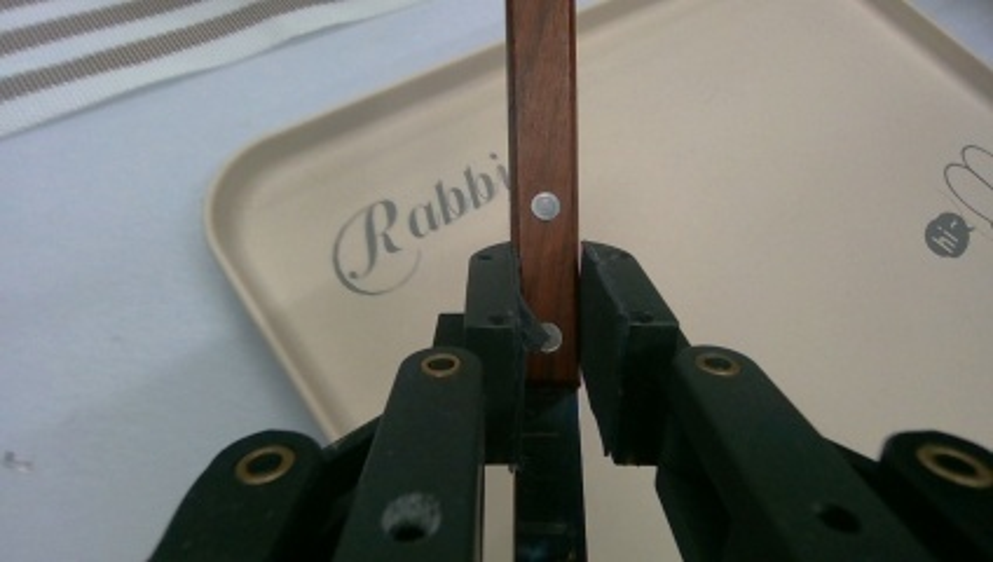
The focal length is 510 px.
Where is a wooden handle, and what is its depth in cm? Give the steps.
Pixel: (549, 298)
Endpoints: (511, 193), (575, 192)
Size in pixels = sqrt((575 - 511)^2 + (193 - 192)^2) = 64 px
Real size: about 1.2 cm
Depth = focal length * real size / size in pixels = 510 * 1.2 / 64 = 9.6 cm
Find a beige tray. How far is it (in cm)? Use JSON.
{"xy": [783, 113], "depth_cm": 24.8}
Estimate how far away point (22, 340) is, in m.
0.145
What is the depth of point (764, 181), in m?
0.228
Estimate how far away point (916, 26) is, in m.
0.290
